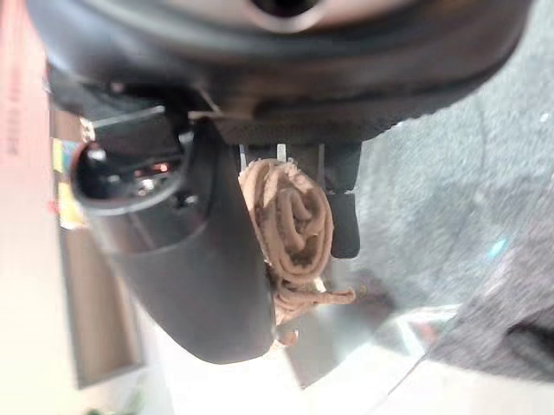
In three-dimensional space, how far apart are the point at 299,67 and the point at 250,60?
0.3 inches.
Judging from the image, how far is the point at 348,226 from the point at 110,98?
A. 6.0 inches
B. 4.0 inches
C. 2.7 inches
B.
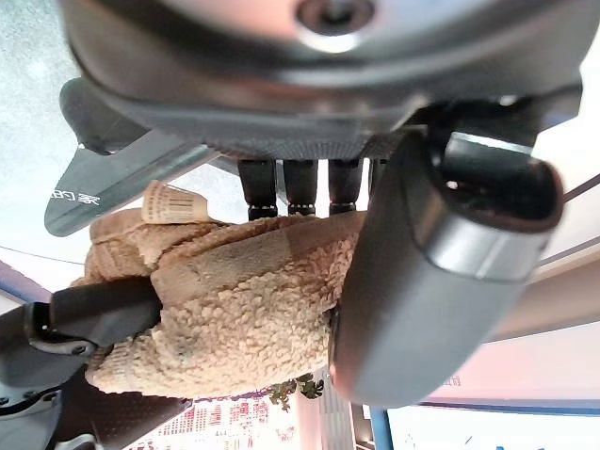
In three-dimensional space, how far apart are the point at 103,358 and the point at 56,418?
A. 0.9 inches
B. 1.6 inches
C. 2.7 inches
C.
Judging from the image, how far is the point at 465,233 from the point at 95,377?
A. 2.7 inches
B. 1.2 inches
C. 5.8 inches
C.
